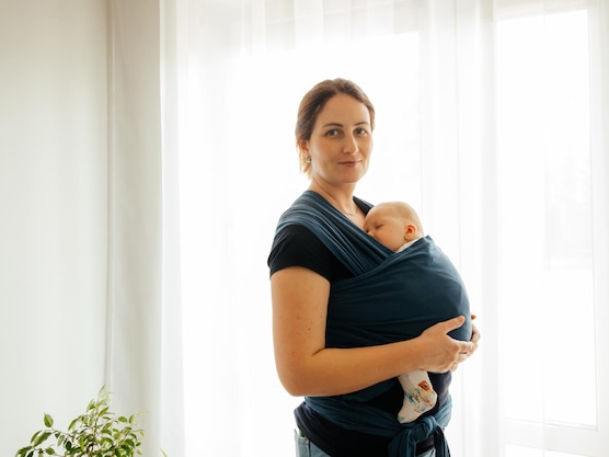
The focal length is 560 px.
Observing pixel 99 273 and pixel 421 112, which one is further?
pixel 99 273

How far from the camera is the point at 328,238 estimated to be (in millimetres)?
1137

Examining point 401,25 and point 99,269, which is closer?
point 401,25

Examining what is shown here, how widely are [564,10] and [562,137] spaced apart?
380 mm

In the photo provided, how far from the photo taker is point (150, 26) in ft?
7.30

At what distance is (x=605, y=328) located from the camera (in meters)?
1.61

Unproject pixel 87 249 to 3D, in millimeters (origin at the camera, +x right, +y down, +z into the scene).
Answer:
(-839, 80, 2193)

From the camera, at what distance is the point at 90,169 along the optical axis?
7.24 ft

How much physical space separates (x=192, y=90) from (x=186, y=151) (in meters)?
0.24

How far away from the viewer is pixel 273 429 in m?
2.05

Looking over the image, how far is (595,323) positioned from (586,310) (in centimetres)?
5

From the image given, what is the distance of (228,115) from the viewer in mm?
2134

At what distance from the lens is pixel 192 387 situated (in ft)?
7.18

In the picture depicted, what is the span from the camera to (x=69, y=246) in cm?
212

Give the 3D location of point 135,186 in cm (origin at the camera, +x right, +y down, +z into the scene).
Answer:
(-67, -17, 225)

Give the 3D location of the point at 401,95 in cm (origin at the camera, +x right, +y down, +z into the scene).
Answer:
(32, -44, 186)

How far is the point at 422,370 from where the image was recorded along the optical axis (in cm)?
111

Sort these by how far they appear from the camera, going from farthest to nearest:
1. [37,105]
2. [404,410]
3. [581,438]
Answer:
[37,105], [581,438], [404,410]

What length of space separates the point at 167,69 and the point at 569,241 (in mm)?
1581

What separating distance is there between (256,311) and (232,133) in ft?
2.20

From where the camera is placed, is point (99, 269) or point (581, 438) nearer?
point (581, 438)

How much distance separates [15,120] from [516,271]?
67.5 inches

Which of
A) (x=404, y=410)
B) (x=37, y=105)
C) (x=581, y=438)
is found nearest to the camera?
(x=404, y=410)
